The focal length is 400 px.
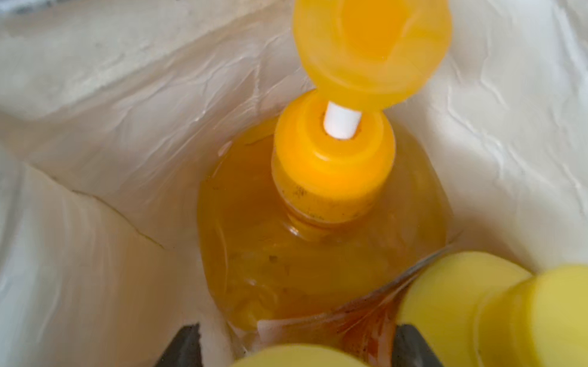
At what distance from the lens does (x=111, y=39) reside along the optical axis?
3.46 inches

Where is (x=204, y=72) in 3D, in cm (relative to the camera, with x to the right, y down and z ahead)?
(-2.7, -3.1, 11.6)

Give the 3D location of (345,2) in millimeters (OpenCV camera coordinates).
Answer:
(10, -34, 77)

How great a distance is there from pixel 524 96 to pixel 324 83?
75 millimetres

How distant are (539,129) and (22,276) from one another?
5.49 inches

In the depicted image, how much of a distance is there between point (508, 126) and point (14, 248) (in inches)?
5.38

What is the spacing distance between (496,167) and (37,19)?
0.133 meters

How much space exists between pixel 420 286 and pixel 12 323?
0.340 ft

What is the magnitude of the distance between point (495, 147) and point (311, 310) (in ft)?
0.255

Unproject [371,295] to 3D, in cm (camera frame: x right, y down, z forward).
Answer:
(2.5, 3.2, 13.4)

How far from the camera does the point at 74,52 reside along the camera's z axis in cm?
8.5

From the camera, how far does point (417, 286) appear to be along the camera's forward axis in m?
0.125

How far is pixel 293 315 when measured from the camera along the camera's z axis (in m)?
0.135

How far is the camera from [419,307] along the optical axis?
12.1 cm

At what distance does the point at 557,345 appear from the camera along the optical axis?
82 millimetres

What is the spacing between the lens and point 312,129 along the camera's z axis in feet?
0.362

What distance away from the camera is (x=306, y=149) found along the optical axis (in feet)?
0.362

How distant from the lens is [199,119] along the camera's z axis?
0.132 metres

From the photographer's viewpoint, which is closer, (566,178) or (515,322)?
(515,322)
